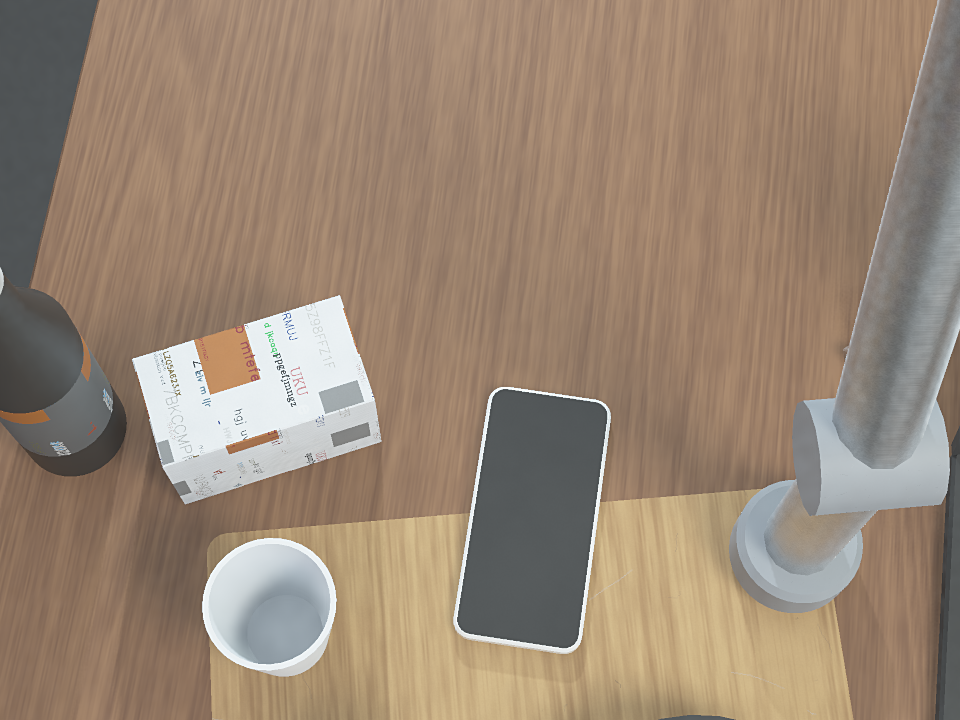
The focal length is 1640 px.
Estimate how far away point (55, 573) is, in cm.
92.4
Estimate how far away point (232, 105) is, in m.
1.028
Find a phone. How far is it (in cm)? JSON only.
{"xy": [533, 521], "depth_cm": 92.8}
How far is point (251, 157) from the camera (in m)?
1.015
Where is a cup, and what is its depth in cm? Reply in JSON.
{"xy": [270, 606], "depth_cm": 91.5}
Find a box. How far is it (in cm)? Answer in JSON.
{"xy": [258, 400], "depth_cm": 88.1}
